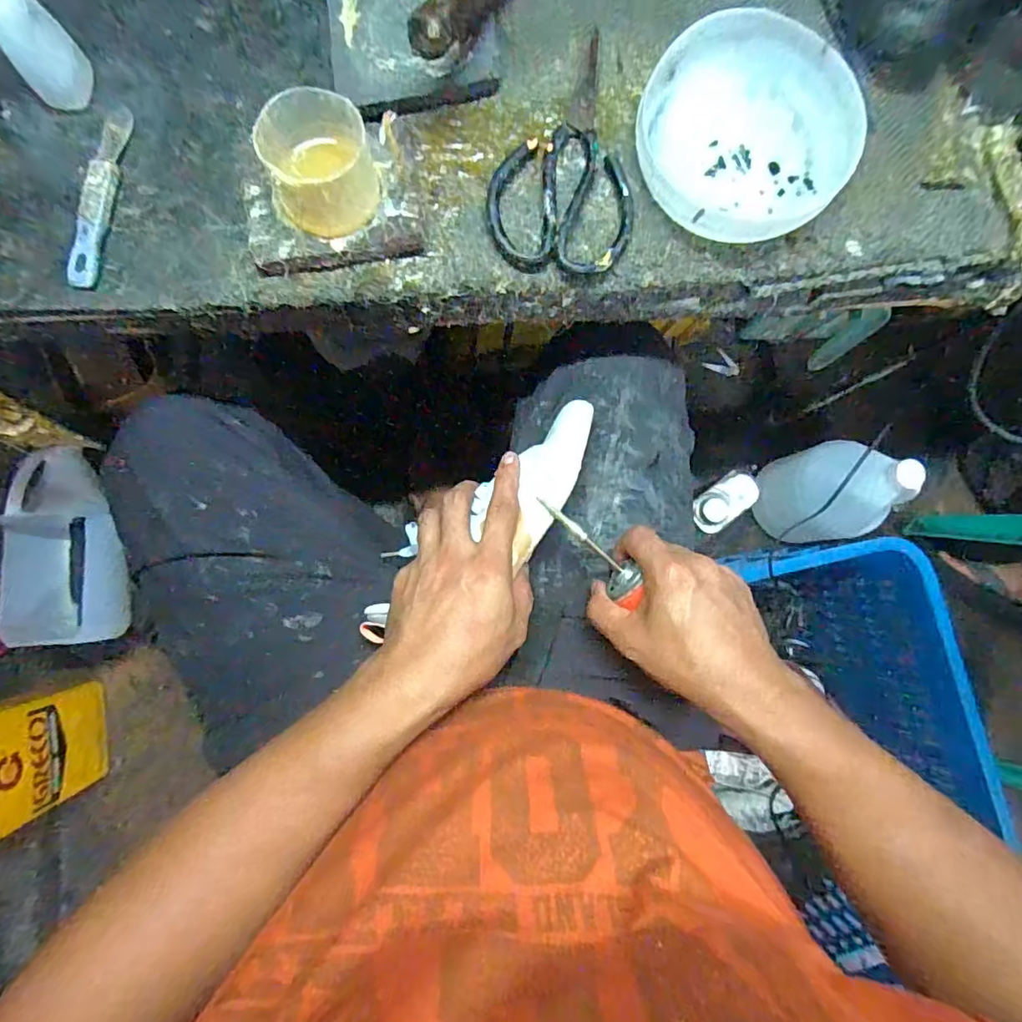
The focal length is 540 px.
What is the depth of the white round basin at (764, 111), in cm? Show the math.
Opposite edges: (751, 7), (751, 243)
Real span ≈ 16.8 cm
Apparent span = 243 − 7 = 236 px
Depth = focal length × real span / apparent span = 540 × 16.8 / 236 = 38.4 cm
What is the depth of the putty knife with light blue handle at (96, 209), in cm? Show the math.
Opposite edges: (119, 108), (77, 289)
Real span ≈ 12.8 cm
Apparent span = √((119 − 77)² + (289 − 108)²) = 186 px
Depth = focal length × real span / apparent span = 540 × 12.8 / 186 = 37.2 cm
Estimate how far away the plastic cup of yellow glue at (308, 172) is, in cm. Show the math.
Opposite edges: (290, 88), (346, 236)
Real span ≈ 10.3 cm
Apparent span = √((346 − 290)² + (236 − 88)²) = 158 px
Depth = focal length × real span / apparent span = 540 × 10.3 / 158 = 35.2 cm
